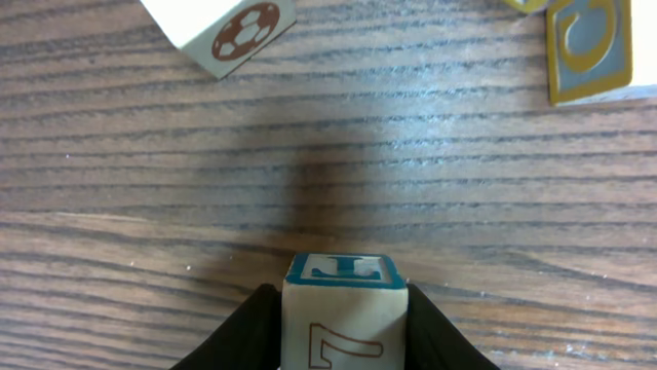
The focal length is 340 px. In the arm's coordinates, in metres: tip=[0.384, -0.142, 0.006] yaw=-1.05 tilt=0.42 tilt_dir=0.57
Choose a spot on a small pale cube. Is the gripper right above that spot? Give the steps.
Small pale cube: pixel (345, 293)
Where the gripper would land: (326, 303)
Error right in the image ≈ 0.005 m
Error up in the image ≈ 0.010 m
Image right, in the arm's axes = (cos(yaw), sin(yaw)) = (cos(-1.05), sin(-1.05)) = (0.498, -0.867)
Image up, in the arm's axes = (-sin(yaw), cos(yaw)) = (0.867, 0.498)
Move = error right · image right + error up · image up = 0.005 · (0.498, -0.867) + 0.010 · (0.867, 0.498) = (0.011, 0.001) m
Target = tip + move = (0.384, -0.142) + (0.011, 0.001) = (0.395, -0.141) m
Distance to move = √(0.011² + 0.001²) = 0.011 m
Lined up (within 0.02 m)? 0.011 < 0.02, so yes
